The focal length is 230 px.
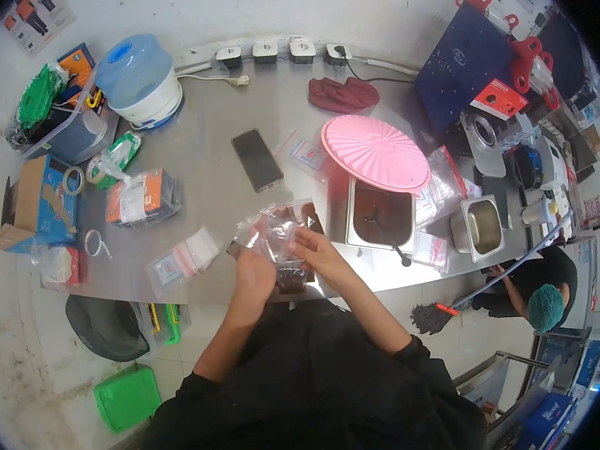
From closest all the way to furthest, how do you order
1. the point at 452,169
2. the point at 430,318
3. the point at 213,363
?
the point at 213,363, the point at 452,169, the point at 430,318

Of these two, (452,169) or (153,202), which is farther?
(452,169)

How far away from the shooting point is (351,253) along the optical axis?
0.69 meters

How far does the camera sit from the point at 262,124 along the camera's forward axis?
0.89 meters

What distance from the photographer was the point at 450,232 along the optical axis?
58.8cm

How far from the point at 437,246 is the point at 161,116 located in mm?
877

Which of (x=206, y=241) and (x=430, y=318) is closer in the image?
(x=206, y=241)

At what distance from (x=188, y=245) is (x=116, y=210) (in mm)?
217

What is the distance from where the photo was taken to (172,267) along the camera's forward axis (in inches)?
19.63

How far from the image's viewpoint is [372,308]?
328 mm

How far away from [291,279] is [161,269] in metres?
0.33

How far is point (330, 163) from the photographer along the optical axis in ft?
1.86

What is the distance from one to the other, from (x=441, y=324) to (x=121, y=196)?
1.84 m

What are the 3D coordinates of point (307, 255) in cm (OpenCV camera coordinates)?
(1.1, 4.5, 34.3)

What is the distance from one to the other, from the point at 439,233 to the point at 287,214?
0.49 meters

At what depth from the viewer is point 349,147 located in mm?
491

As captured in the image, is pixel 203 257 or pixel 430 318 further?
pixel 430 318

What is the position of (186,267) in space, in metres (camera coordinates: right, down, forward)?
(-0.265, 0.100, 0.488)

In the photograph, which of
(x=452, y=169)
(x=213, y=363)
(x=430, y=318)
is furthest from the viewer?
(x=430, y=318)

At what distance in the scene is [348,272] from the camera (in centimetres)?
34.7

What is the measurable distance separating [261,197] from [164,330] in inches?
32.60

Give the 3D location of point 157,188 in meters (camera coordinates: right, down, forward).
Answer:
(-0.335, -0.089, 0.467)

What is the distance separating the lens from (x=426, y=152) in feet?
2.46
